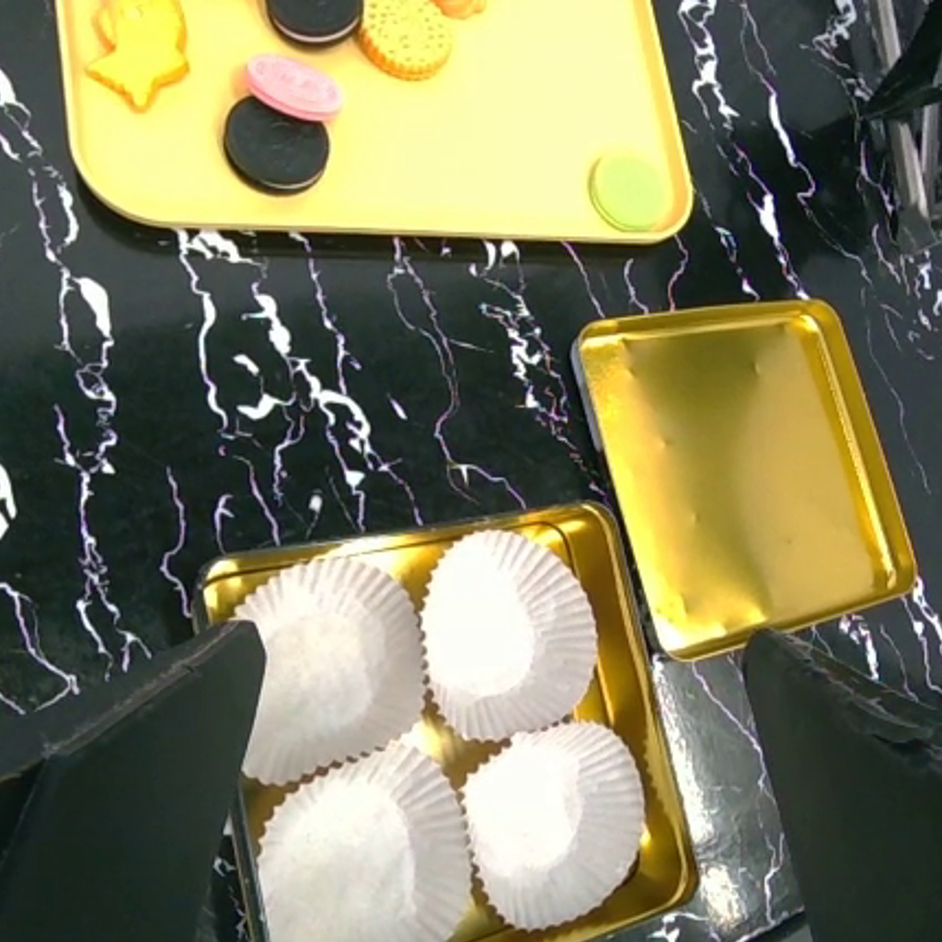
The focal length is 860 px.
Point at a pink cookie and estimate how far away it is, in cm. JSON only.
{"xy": [283, 82], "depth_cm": 38.3}
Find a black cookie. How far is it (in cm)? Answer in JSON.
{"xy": [279, 152], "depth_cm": 38.3}
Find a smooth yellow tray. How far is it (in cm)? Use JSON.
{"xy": [478, 152], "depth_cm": 43.3}
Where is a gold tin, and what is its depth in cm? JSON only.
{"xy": [737, 437], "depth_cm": 46.0}
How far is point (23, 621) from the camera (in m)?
0.320
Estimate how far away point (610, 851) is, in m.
0.355
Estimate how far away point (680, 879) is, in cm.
35.1
